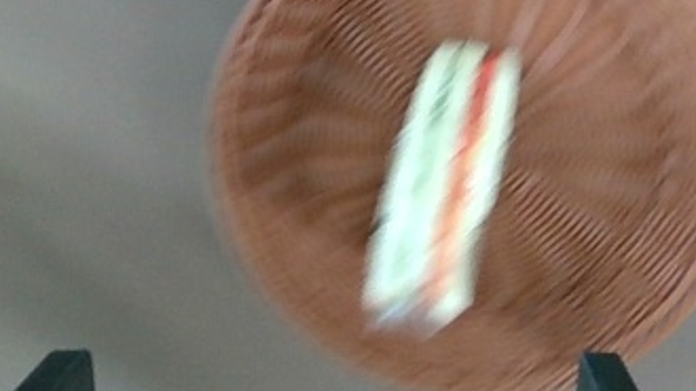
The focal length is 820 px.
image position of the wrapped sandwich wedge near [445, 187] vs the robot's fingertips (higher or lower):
higher
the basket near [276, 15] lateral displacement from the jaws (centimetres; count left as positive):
5.4
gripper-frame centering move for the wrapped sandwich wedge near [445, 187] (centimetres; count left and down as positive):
-3.5, 3.3
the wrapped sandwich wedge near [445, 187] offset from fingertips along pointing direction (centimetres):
25.2
